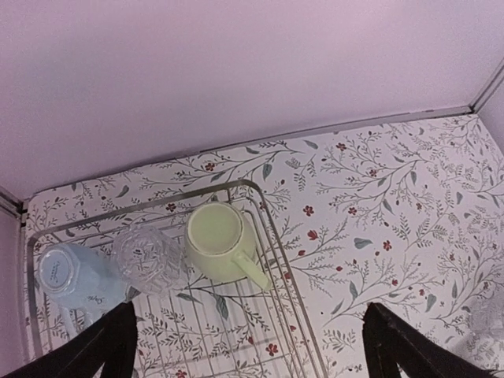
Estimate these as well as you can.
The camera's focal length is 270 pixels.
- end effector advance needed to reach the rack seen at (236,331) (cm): 15
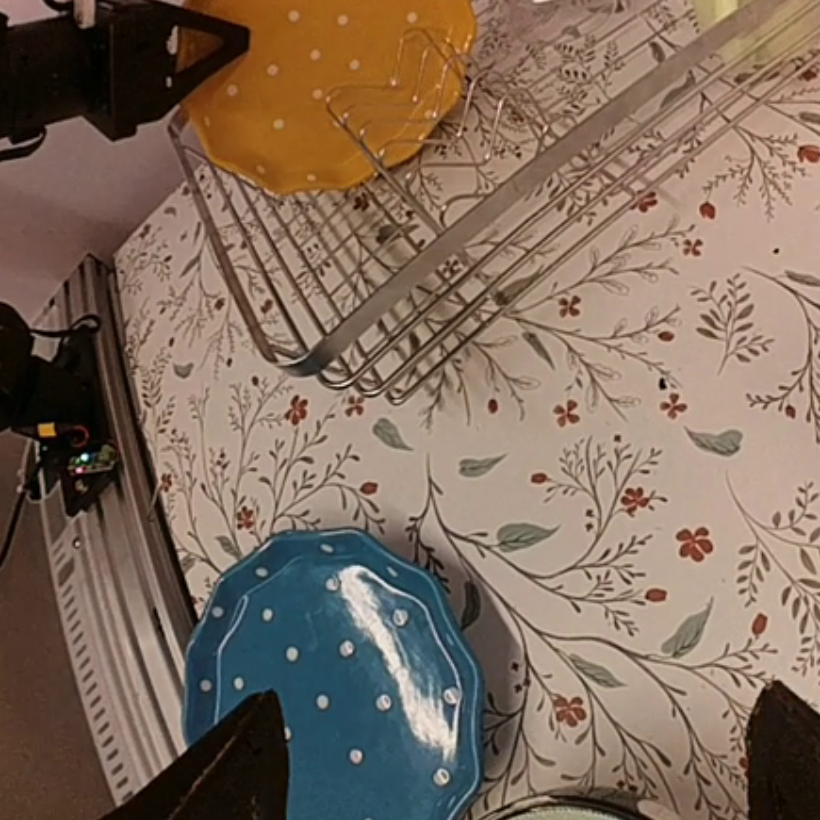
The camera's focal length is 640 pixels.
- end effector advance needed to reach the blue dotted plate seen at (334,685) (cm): 15
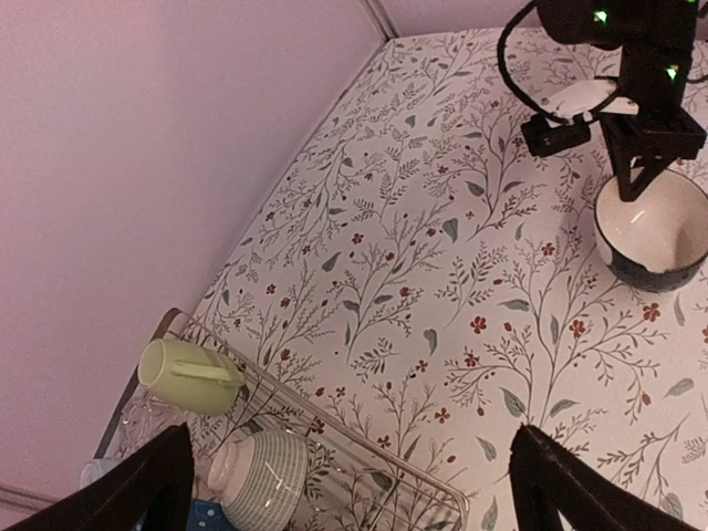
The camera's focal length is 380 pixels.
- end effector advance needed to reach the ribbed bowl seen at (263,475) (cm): 10
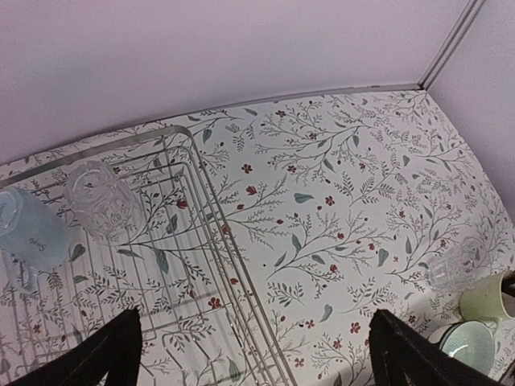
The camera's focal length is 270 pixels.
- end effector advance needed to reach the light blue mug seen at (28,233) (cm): 11
